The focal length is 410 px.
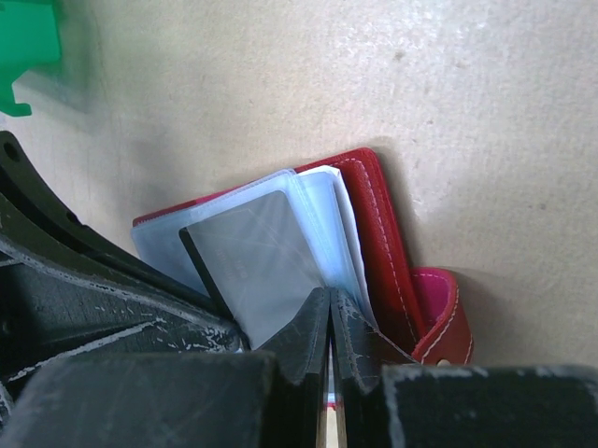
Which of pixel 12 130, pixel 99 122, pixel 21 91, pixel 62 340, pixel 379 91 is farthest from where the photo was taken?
pixel 12 130

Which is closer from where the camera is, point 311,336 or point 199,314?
point 311,336

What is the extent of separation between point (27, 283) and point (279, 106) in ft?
0.347

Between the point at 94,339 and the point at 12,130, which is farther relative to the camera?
the point at 12,130

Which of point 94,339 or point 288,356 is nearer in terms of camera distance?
point 288,356

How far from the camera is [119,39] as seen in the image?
19.1cm

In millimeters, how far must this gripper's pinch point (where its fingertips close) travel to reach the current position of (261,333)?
42

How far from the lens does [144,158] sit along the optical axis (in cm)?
20.8

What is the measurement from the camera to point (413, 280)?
0.125m

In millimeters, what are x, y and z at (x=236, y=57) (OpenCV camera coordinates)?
(-22, -60, 149)

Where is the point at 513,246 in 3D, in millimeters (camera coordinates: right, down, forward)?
(59, 6, 107)

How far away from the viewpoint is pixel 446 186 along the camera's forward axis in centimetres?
11.4

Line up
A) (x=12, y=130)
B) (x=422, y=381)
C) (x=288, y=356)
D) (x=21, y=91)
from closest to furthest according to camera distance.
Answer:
(x=422, y=381), (x=288, y=356), (x=21, y=91), (x=12, y=130)

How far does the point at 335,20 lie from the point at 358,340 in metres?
0.092

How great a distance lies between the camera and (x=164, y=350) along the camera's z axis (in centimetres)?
16.9

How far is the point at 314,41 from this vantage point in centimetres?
12.7

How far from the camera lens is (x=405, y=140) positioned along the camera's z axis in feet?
0.386

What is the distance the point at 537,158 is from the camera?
3.79 inches

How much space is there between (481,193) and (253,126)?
0.087m

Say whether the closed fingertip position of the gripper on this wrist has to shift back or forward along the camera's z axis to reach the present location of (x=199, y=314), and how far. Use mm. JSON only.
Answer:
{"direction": "forward", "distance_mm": 22}

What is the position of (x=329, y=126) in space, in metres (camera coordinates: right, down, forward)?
(0.010, -0.032, 0.133)

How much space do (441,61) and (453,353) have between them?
82 millimetres

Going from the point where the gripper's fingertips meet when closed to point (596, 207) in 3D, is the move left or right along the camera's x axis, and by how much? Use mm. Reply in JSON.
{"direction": "right", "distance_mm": 59}

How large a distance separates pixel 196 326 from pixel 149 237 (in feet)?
0.183

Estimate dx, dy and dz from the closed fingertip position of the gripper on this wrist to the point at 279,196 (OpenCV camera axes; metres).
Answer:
(-0.019, -0.038, 0.001)

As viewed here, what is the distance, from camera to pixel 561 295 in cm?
10.3

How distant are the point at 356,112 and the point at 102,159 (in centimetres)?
16.8
